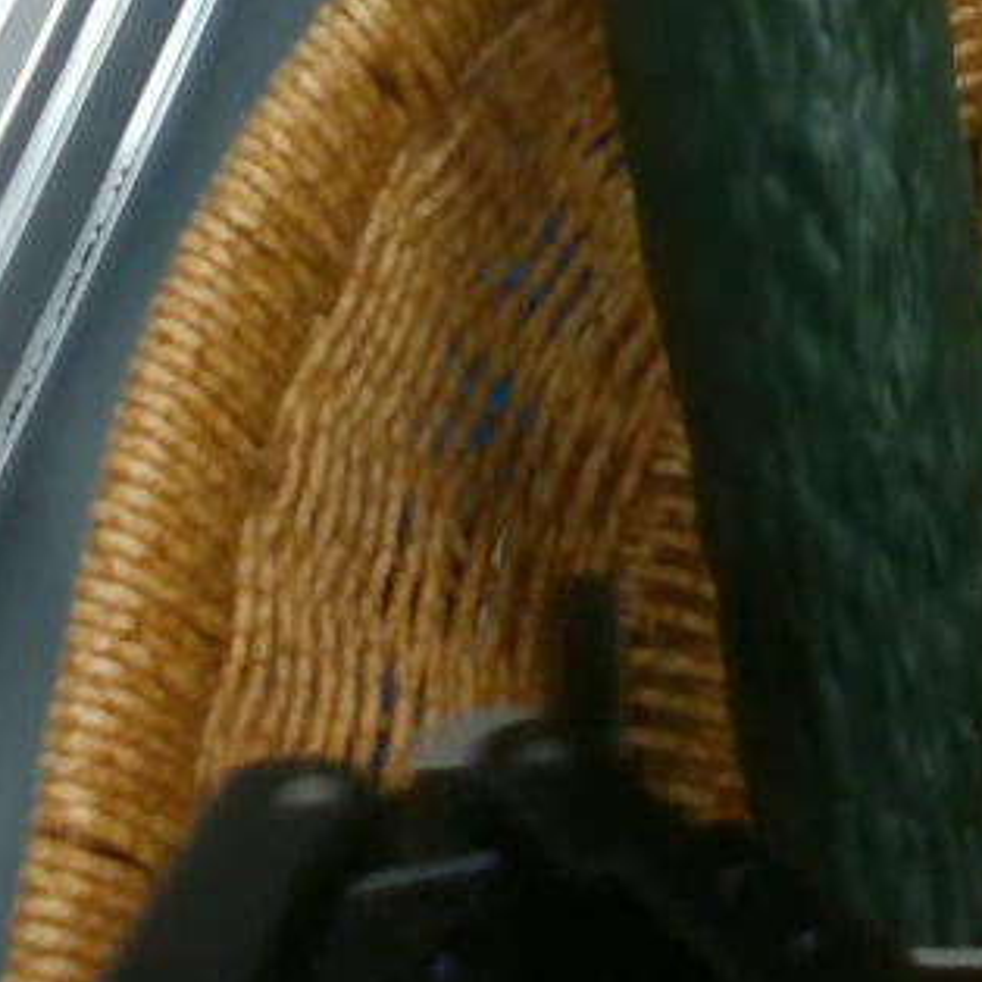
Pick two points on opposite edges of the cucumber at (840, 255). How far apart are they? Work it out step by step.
Real span ≈ 3.3 cm
Endpoints: (650, 283), (975, 236)
Apparent span = √((975 − 650)² + (283 − 236)²) = 328 px
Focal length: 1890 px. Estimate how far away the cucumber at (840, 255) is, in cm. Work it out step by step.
Depth = focal length × real span / apparent span = 1890 × 3.3 / 328 = 19.0 cm
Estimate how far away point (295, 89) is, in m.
0.242
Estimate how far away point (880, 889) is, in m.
0.185
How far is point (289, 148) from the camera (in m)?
0.241
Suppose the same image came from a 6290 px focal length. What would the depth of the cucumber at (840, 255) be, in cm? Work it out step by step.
Depth = focal length × real span / apparent span = 6290 × 3.3 / 328 = 63.3 cm
